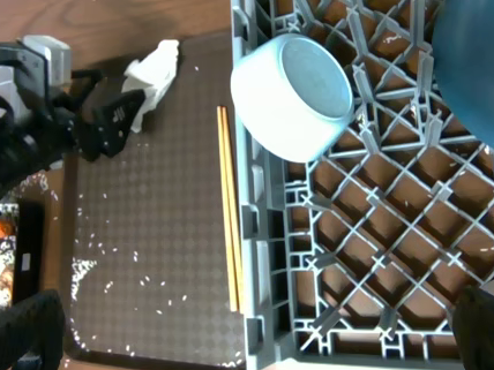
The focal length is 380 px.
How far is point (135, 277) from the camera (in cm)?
47.3
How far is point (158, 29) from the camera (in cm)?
51.8
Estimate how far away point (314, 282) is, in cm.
37.8
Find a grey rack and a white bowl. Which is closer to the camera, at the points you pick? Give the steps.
Grey rack: pixel (398, 98), depth ≈ 37.6 cm
White bowl: pixel (291, 88), depth ≈ 29.7 cm
Compare the depths: 29.7 < 37.6
Closer: white bowl
